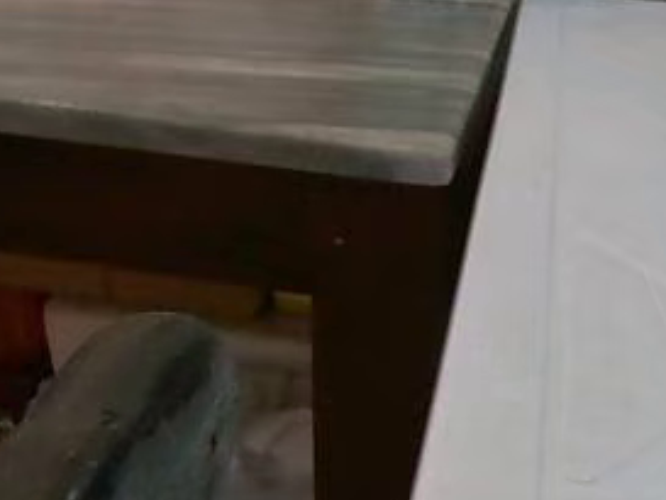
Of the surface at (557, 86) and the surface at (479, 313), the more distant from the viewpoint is the surface at (557, 86).
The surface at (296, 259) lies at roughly 44.4 cm from the camera.
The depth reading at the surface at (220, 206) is 43.6 cm.
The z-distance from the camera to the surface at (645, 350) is 26.7 cm.
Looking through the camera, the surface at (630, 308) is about 28.9 cm away.
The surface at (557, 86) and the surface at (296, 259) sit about 15.6 cm from each other.
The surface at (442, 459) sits 22.6 cm from the camera.
